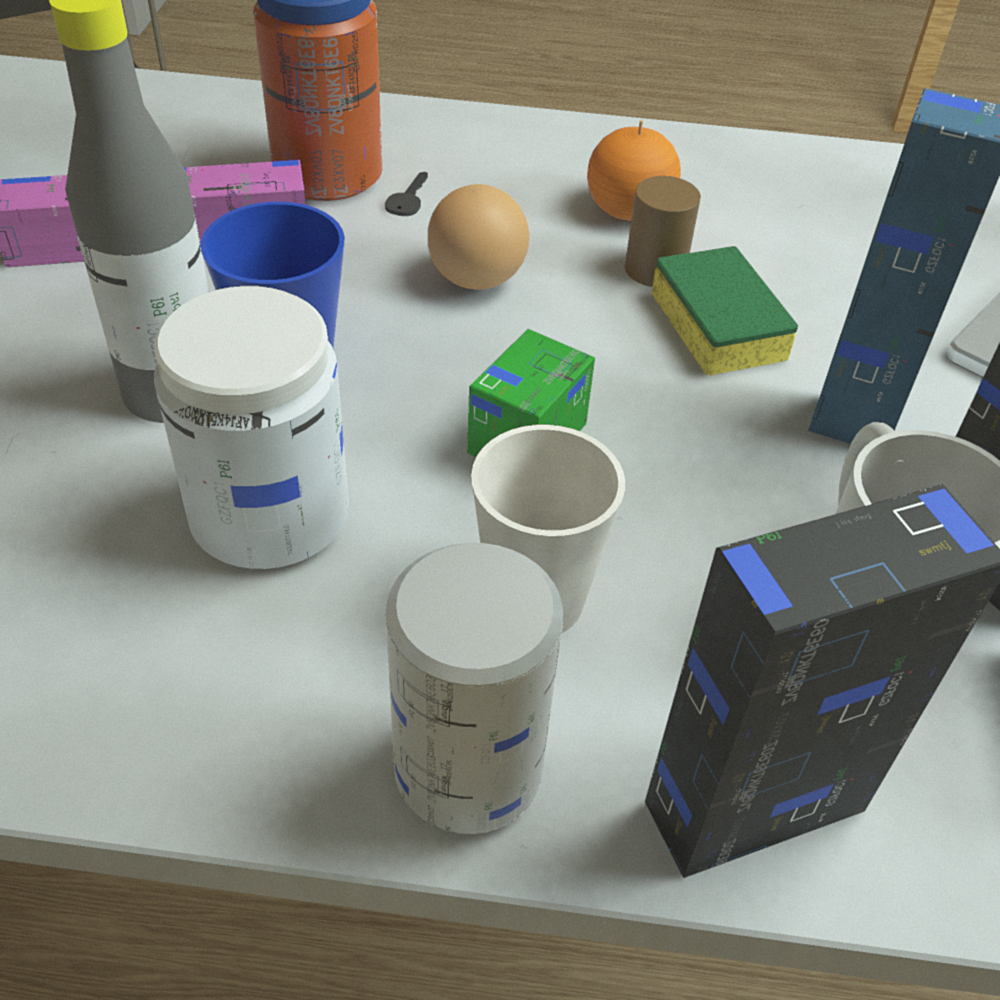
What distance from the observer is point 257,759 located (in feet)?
1.65

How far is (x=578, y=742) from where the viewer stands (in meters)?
0.52

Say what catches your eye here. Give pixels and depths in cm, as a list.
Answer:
- box (530, 390): 60.1 cm
- bottle (125, 199): 54.3 cm

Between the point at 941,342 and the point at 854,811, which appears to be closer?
the point at 854,811

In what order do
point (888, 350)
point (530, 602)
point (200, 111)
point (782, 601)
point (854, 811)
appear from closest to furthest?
point (782, 601)
point (530, 602)
point (854, 811)
point (888, 350)
point (200, 111)

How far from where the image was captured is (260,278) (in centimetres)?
68.5

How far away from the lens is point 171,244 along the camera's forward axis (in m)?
0.57

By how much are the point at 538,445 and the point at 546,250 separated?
0.946ft

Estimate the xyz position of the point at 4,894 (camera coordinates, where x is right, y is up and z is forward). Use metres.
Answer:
(-0.593, -0.472, 1.341)

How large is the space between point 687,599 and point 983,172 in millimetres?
247

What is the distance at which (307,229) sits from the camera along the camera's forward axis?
2.188 feet

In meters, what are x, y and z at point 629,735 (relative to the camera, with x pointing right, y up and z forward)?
(0.060, -0.109, 0.519)

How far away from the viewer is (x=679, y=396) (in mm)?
682

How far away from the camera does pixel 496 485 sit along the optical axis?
1.754 feet

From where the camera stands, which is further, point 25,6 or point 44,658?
point 25,6

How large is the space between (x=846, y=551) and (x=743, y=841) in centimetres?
15.9

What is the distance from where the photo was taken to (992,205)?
844 millimetres

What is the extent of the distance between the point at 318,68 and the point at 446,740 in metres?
0.49
